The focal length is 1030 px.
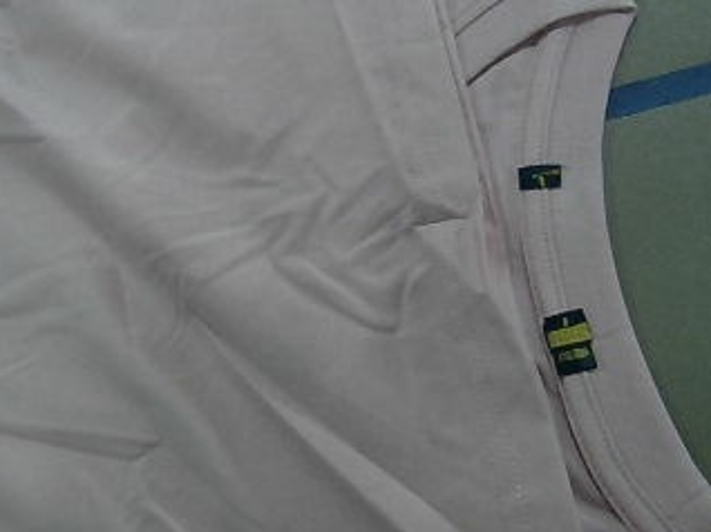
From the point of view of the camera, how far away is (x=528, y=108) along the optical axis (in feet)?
1.036

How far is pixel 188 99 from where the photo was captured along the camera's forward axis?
1.157 ft

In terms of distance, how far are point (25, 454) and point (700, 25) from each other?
0.246 metres

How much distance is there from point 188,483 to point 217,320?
5.0 cm

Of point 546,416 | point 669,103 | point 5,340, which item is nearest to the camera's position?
point 546,416

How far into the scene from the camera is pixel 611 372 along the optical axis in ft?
0.930

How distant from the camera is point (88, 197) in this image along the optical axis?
1.150ft

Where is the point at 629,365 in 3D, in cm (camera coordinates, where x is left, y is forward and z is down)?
(-7.4, 28.2, 2.7)

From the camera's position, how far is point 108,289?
1.104 feet

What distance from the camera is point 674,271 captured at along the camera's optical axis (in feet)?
0.946

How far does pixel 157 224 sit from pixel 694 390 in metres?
0.173

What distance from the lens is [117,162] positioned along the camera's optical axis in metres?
0.352

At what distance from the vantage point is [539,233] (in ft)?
0.992

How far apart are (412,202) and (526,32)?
0.065m

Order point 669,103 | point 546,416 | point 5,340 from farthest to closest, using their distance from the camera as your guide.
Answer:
point 5,340 → point 669,103 → point 546,416

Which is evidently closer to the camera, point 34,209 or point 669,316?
point 669,316

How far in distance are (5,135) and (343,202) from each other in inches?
5.34

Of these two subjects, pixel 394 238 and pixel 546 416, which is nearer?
pixel 546 416

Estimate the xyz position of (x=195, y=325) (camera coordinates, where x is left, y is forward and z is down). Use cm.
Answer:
(5.0, 32.3, 1.9)

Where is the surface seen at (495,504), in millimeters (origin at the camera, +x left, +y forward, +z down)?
(-37, 277, 64)

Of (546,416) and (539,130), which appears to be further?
(539,130)

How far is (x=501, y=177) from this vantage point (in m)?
0.312

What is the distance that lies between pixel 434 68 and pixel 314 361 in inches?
3.97
